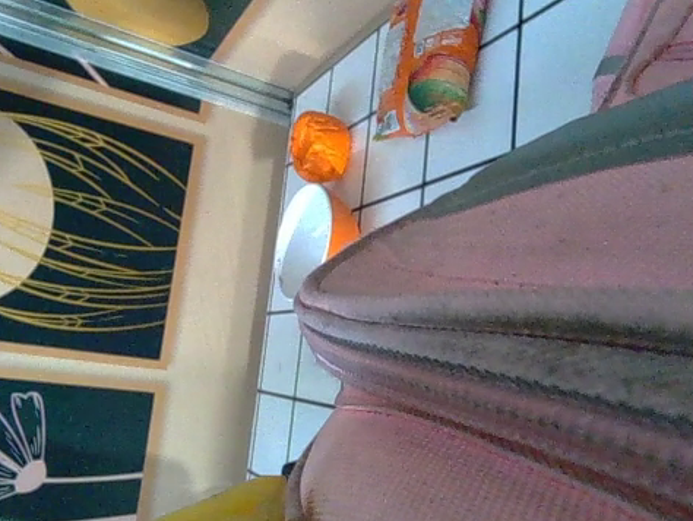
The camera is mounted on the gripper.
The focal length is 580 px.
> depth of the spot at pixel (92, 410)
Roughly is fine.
28 in
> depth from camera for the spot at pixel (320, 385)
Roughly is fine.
23 in
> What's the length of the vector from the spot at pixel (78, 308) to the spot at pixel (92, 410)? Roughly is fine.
5 in
